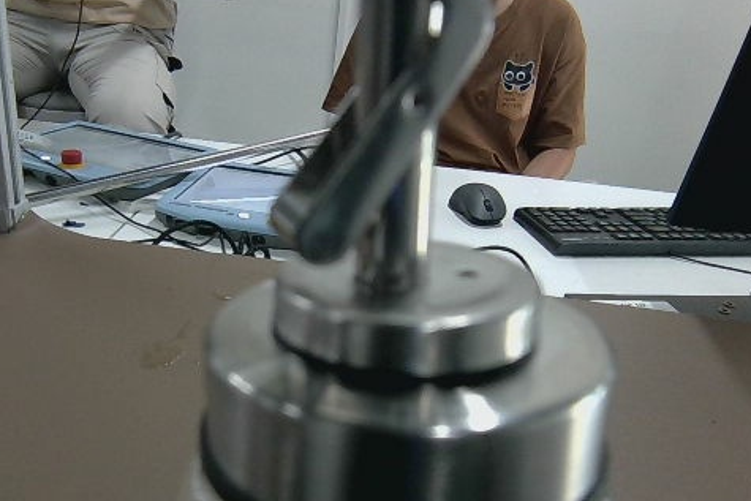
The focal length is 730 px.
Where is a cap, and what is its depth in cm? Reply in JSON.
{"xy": [407, 392], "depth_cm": 19.4}
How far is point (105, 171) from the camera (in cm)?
101.8
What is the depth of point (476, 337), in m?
0.197
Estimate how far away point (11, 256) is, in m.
0.600
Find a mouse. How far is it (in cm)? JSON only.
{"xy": [476, 203], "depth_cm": 104.7}
